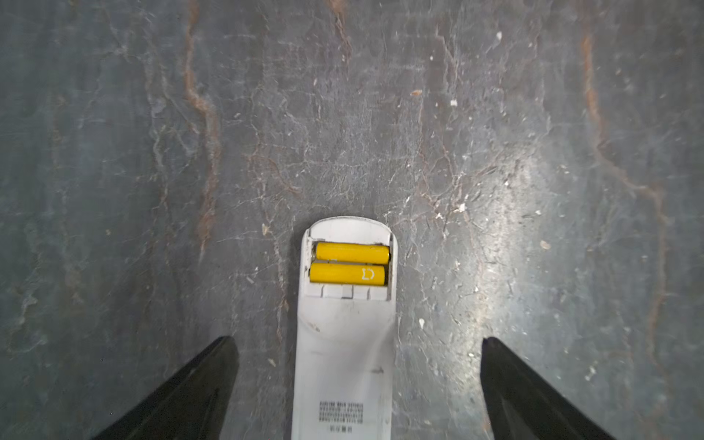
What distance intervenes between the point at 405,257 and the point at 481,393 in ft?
0.288

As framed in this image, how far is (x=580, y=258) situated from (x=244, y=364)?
0.715 ft

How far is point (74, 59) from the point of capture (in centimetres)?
17.0

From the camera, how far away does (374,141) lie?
0.527 ft

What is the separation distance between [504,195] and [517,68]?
0.260 feet

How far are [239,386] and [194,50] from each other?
0.210 meters

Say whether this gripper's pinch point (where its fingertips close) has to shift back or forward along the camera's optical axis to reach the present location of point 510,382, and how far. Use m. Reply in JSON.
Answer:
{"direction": "back", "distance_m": 0.018}

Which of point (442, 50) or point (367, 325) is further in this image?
point (442, 50)

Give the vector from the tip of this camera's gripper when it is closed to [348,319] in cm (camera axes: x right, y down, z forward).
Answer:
(-0.4, 0.4, 4.1)

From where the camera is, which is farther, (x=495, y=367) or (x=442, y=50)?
(x=442, y=50)

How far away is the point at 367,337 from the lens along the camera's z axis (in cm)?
13.6

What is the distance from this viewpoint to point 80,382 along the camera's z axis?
155 millimetres

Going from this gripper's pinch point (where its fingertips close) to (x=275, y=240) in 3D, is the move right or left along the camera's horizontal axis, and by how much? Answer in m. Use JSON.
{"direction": "left", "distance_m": 0.051}

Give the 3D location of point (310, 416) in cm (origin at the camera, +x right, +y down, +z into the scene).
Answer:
(-2.6, 10.5, 13.5)

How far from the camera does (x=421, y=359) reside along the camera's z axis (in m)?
0.151

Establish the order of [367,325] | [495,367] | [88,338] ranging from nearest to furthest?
[495,367] < [367,325] < [88,338]

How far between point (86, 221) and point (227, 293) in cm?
10.5

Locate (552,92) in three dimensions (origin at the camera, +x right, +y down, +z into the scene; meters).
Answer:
(0.127, -0.073, 0.159)

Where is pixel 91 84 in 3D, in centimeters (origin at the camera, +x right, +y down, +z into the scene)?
(-18.3, -8.2, 16.9)

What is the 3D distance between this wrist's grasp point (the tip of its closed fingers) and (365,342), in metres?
0.045

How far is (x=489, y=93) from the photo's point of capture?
0.527 feet

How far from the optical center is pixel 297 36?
0.167 m

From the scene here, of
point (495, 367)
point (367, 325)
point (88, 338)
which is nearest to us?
point (495, 367)

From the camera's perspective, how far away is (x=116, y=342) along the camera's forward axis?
156 millimetres

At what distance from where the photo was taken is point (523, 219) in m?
0.154

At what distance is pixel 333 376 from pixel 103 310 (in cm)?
15.4

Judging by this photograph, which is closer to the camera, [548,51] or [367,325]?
[367,325]
